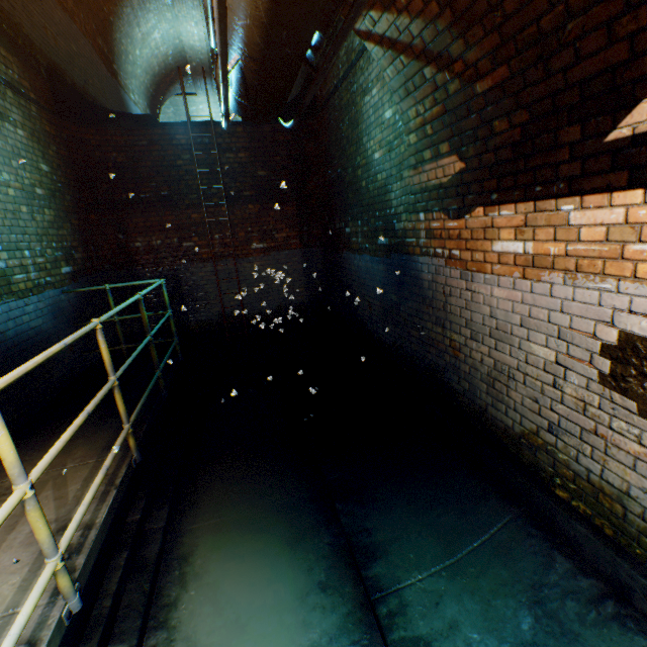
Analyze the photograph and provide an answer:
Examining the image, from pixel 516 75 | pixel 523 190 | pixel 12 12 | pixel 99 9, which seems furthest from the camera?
pixel 99 9

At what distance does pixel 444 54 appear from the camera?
89.3 inches

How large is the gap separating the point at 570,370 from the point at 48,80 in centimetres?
821

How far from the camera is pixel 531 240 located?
2248 millimetres

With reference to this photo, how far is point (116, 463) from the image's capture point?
9.16 feet

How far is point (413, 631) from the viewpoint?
217 centimetres

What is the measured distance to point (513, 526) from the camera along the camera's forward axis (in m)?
2.52

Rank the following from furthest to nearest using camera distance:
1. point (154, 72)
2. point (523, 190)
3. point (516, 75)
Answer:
point (154, 72), point (523, 190), point (516, 75)

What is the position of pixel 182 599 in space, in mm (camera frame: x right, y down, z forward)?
(-1142, 2239, 2619)

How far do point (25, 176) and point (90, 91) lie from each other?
4458 mm

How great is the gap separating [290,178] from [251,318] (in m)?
3.30

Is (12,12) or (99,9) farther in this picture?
(99,9)

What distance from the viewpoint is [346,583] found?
262 cm

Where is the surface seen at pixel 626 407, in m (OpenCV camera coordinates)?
(1.72, 0.48, 1.84)

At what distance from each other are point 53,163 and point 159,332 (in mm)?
3506

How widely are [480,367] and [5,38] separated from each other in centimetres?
729

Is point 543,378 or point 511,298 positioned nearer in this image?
point 543,378

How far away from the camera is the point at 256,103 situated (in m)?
2.08

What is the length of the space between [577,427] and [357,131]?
15.1 feet

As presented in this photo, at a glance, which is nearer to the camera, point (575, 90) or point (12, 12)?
point (575, 90)

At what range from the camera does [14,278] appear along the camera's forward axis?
3812 millimetres

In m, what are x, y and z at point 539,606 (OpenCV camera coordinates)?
(1.40, 1.83, 2.10)

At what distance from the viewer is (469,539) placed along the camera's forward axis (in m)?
2.61
